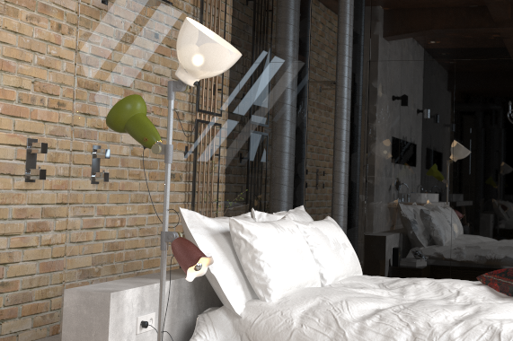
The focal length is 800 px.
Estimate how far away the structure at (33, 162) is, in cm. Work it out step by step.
Endpoints: (35, 138), (33, 182)
Physical span ≈ 24.9 cm
Span in the image = √((35 - 33)² + (182 - 138)²) = 44 px
Distance = focal length · physical span / span in the image = 800 · 24.9 / 44 = 452.7 cm
